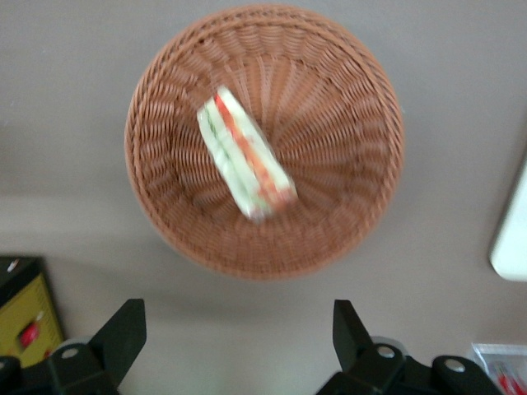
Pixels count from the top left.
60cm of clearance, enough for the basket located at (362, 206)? Yes
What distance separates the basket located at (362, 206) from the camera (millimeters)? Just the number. 372
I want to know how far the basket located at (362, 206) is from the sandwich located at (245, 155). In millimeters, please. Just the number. 160
